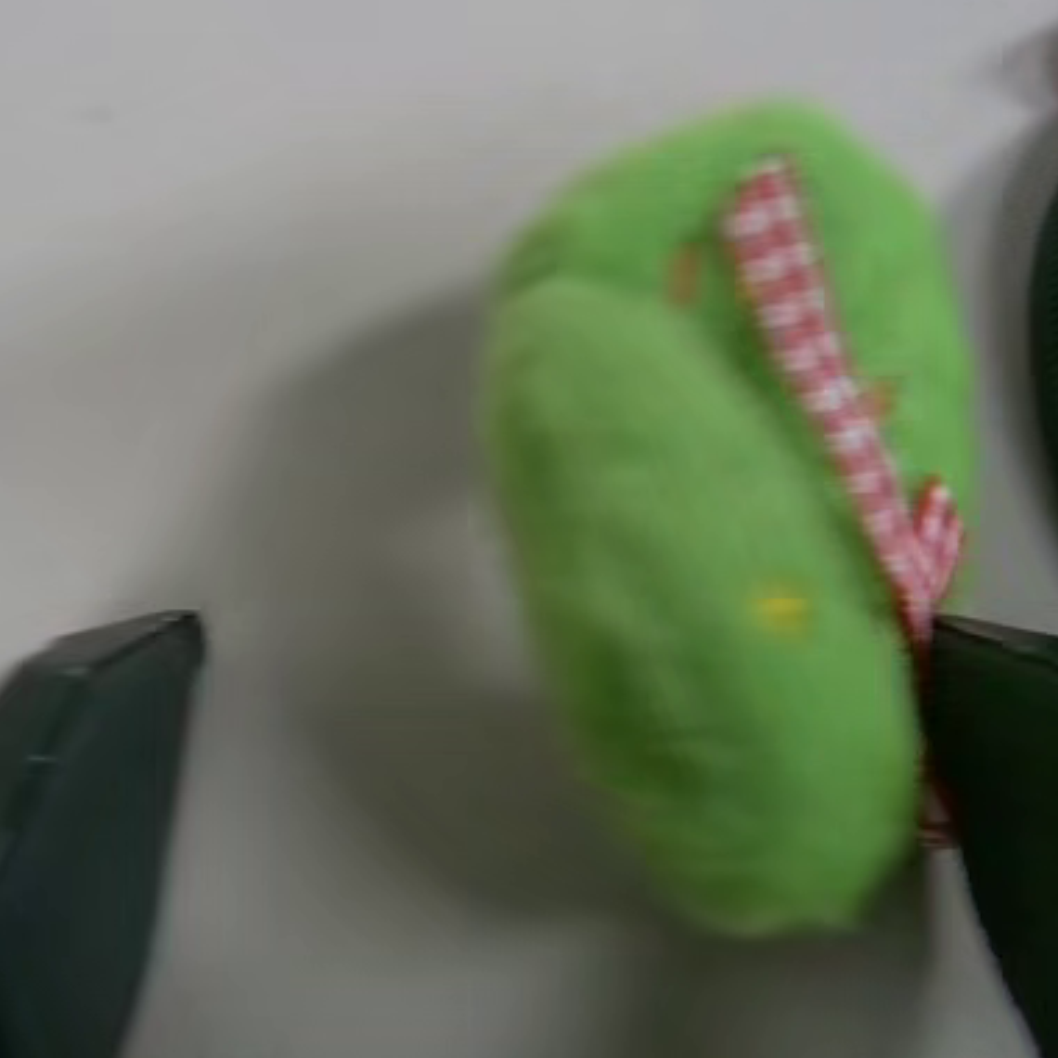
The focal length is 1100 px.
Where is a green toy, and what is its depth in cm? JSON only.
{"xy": [719, 586], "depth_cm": 7.7}
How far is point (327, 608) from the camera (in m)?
0.11
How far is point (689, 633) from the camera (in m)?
0.08
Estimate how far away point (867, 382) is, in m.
0.10
